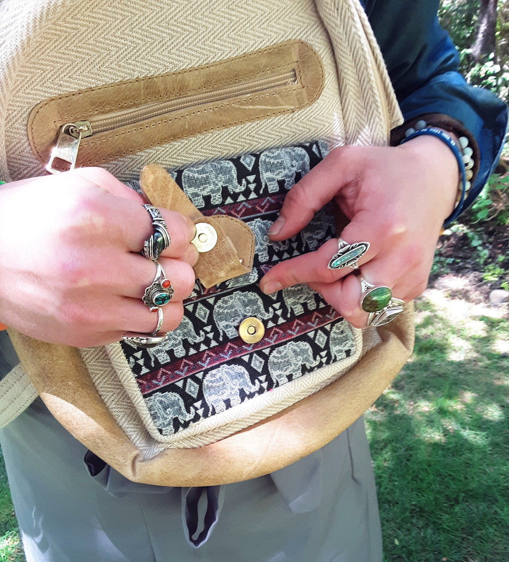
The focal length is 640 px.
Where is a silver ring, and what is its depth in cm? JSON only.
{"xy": [157, 236], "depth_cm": 32.2}
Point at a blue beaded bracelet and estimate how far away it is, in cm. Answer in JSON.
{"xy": [458, 157], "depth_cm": 44.3}
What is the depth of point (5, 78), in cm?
34.0
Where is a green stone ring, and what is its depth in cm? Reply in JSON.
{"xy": [158, 290], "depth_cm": 32.5}
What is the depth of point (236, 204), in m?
0.401
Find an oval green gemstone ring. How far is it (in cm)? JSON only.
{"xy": [374, 297], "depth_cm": 39.7}
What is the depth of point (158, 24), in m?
0.360
